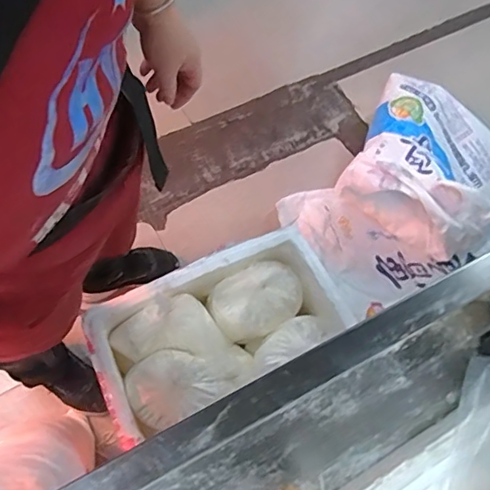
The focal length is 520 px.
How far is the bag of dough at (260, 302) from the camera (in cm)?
102.1
